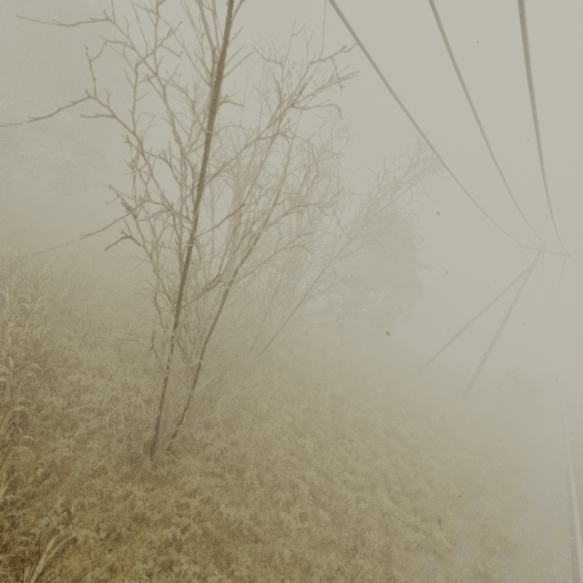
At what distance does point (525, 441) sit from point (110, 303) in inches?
1032

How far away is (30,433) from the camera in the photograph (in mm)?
6996

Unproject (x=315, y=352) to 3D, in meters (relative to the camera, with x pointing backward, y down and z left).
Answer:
(-18.34, 3.87, -1.52)

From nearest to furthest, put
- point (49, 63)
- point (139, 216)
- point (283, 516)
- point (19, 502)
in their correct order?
point (19, 502) → point (283, 516) → point (49, 63) → point (139, 216)

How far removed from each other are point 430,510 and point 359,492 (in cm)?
253

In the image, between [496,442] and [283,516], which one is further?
[496,442]

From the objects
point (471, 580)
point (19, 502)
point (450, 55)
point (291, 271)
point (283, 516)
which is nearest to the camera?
point (450, 55)

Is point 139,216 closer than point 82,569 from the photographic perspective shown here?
No

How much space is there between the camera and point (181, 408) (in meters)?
9.20

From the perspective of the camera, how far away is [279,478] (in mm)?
8617

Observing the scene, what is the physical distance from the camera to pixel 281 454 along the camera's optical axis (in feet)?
30.0

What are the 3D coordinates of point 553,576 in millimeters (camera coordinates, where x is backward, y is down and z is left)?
(-9492, 9270, -8528)

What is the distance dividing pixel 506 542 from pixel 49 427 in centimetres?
1422

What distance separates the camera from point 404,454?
12.5 meters

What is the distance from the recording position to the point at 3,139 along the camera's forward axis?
19.0 m

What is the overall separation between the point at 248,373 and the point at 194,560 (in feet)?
24.5

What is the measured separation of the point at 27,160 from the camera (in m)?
23.2

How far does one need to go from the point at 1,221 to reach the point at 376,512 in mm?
24798

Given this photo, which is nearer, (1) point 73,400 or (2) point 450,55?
(2) point 450,55

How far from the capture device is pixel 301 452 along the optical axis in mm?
10141

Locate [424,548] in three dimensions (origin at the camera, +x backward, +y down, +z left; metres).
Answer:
(-8.65, 7.63, -3.93)
